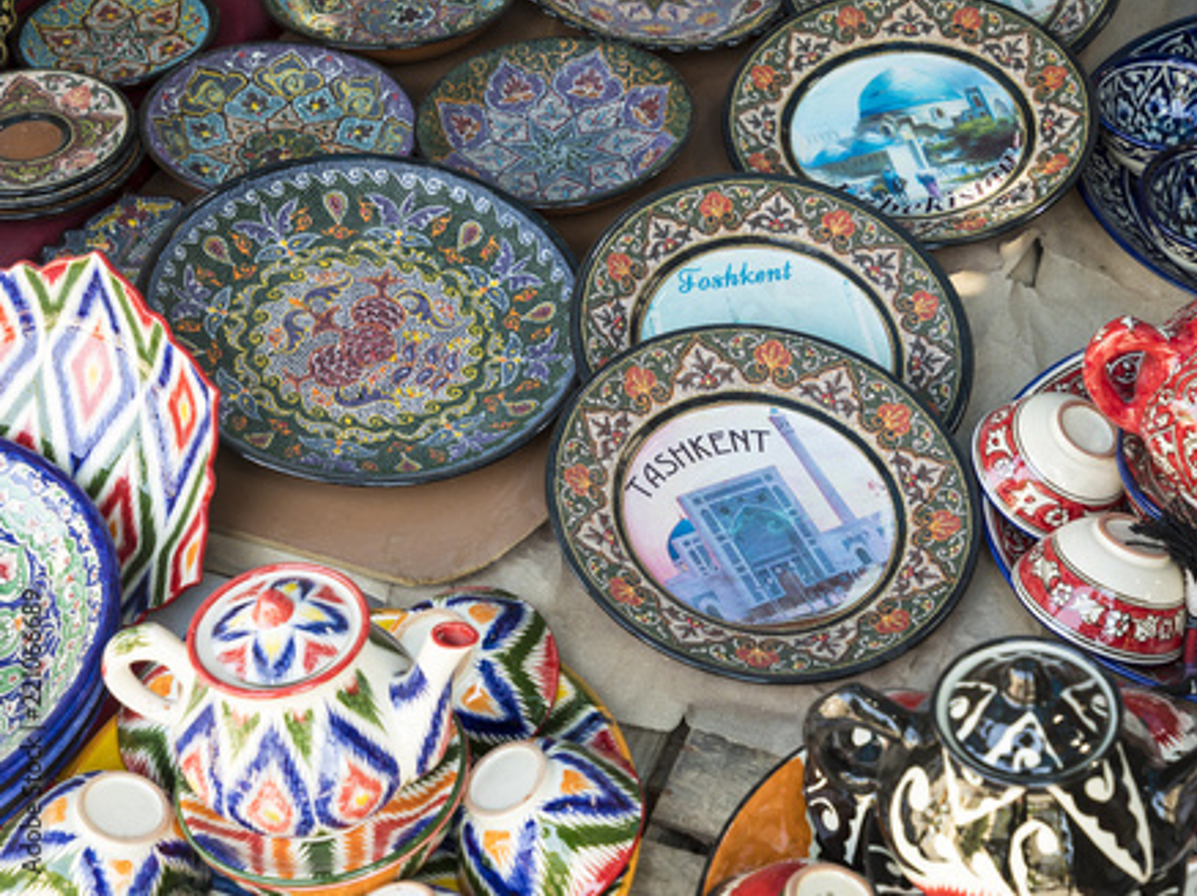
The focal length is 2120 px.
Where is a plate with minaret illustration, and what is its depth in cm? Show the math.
Pixel: (762, 502)
Edge pixels: (554, 442), (971, 568)
Apparent span = √((971 − 554)² + (568 − 442)²) = 436 px
True span ≈ 24.7 cm
Depth = focal length × true span / apparent span = 2120 × 24.7 / 436 = 120.1 cm
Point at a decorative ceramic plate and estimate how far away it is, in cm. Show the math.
Pixel: (368, 316)
Edge pixels: (149, 272), (571, 360)
Apparent span = √((571 − 149)² + (360 − 272)²) = 431 px
True span ≈ 27.1 cm
Depth = focal length × true span / apparent span = 2120 × 27.1 / 431 = 133.3 cm
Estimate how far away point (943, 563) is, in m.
1.168
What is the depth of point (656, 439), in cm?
122.5
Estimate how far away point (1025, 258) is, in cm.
142.7
